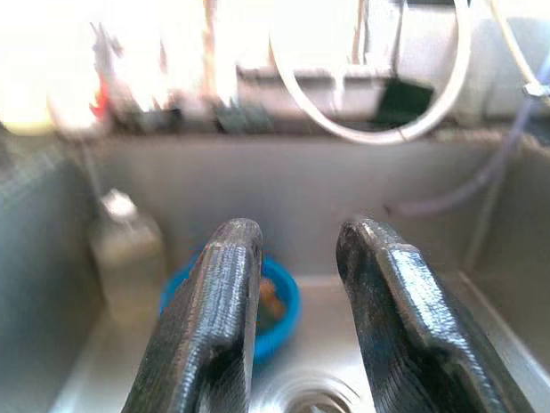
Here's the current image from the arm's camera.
> Is the distance from the camera to the point at (364, 139) greater than the distance to the point at (485, 233)?
No
> Is the distance from the camera to the point at (179, 306) greater than the distance to the point at (356, 141)?
No
> Is the distance from the camera to the point at (512, 16) greater than the distance to the point at (17, 226)?
Yes
